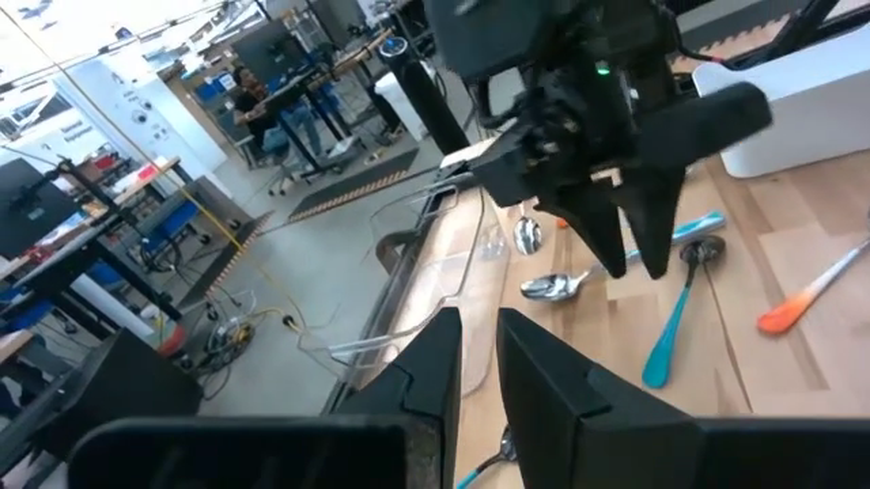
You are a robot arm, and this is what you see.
Q: Q: lateral offset of the orange-handled spoon from the end effector's fingertips.
A: That's 0.235 m right.
Q: what correction lines the end effector up with the teal handle at pixel (657, 371)? horizontal and vertical
A: About 0.156 m right and 0.147 m down.
Q: How far must the jaws travel forward to reach the level of the teal handle at pixel (657, 371)?
A: It's 0.187 m.
Q: How far in the gripper's pointing direction does the orange-handled spoon lie beyond the fingertips?
A: 0.183 m.
